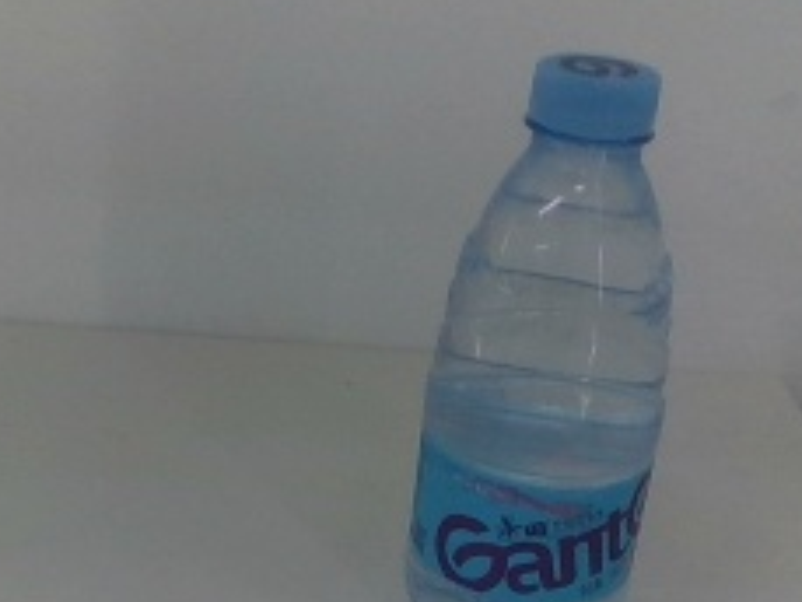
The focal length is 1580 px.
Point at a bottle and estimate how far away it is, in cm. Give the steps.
Location: (541, 411)
Edge pixels: (438, 337), (662, 377)
Size in pixels = sqrt((662 - 438)**2 + (377 - 337)**2) = 228 px
Real size ~ 6.0 cm
Depth = focal length * real size / size in pixels = 1580 * 6.0 / 228 = 41.6 cm
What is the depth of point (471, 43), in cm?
57.7
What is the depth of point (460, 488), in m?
0.426
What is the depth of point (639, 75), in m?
0.386
